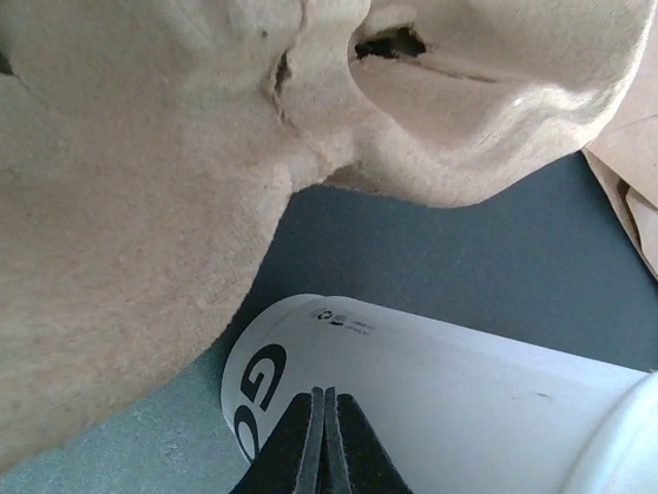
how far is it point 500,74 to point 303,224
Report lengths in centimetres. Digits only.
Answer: 8.1
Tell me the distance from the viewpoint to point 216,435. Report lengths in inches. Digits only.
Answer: 6.1
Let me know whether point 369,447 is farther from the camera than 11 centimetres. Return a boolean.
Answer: False
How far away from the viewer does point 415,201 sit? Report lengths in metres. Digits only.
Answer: 0.081
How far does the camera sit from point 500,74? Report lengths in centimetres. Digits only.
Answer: 10.3
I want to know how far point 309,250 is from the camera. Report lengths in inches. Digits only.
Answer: 6.5
